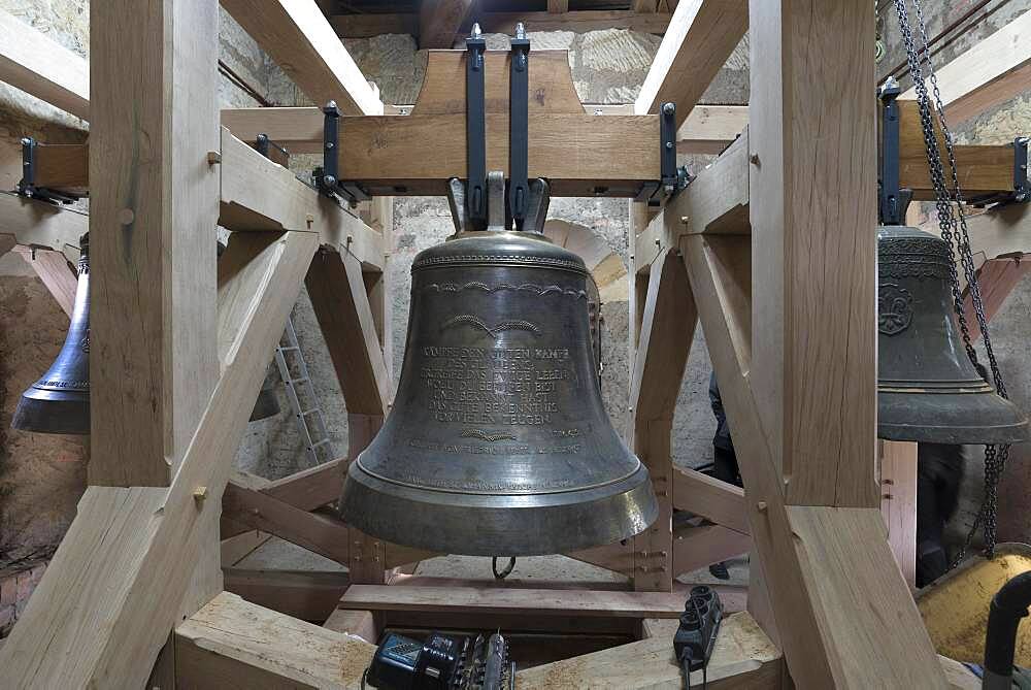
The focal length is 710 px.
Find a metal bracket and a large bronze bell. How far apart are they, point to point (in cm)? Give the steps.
Metal bracket: pixel (519, 127), depth ≈ 224.0 cm
Large bronze bell: pixel (499, 414), depth ≈ 180.8 cm
Difference across the image ≈ 86.7 cm
Depth difference = 224.0 - 180.8 = 43.2 cm
Straight-line distance = √(difference across the image² + depth difference²) = √(86.7² + 43.2²) = 96.9 cm
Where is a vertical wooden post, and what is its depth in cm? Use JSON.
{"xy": [658, 406], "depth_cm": 341.5}
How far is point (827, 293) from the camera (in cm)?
169.8
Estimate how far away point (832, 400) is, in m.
1.701
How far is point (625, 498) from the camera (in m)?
1.773
